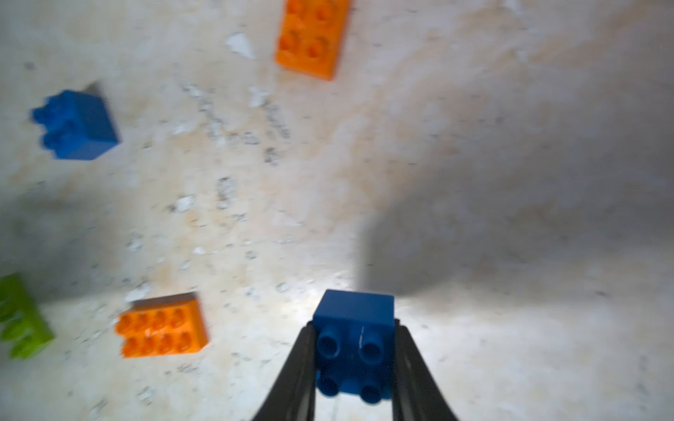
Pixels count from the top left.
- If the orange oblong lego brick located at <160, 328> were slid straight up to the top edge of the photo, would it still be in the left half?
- Yes
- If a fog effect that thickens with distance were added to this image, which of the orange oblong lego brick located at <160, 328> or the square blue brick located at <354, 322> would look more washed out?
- The orange oblong lego brick
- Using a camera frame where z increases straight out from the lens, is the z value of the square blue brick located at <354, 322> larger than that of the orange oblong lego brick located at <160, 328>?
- No
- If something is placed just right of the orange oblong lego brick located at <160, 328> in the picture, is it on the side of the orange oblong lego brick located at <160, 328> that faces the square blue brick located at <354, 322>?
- Yes
